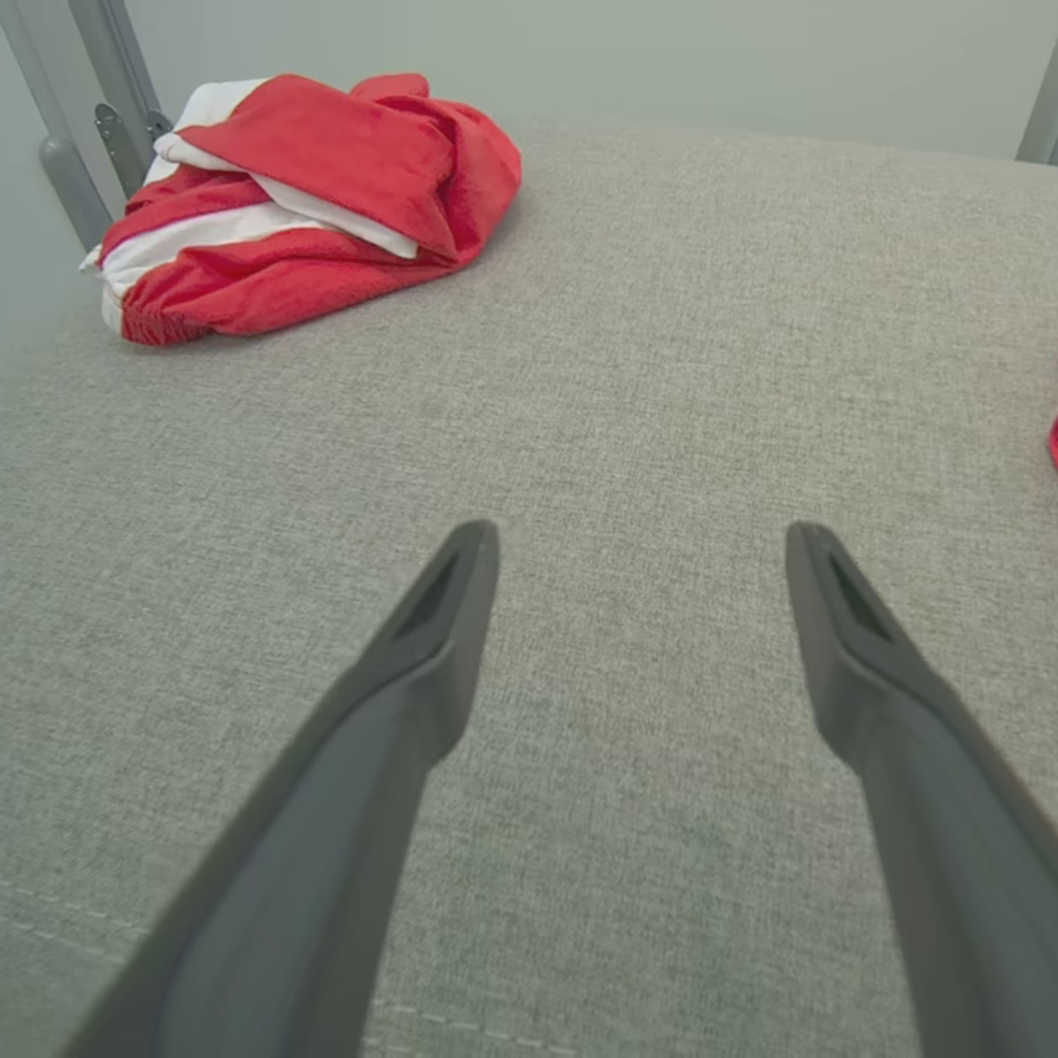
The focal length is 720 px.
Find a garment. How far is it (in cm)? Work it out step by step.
Position in the image: (329, 193)
Edges: (114, 223), (519, 171)
Size in the image = √((519 - 114)² + (223 - 171)²) = 408 px
True size ≈ 15.3 cm
Depth = focal length · true size / size in the image = 720 · 15.3 / 408 = 27.0 cm
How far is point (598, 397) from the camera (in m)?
0.234
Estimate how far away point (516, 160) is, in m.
0.314
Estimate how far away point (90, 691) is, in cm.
17.3
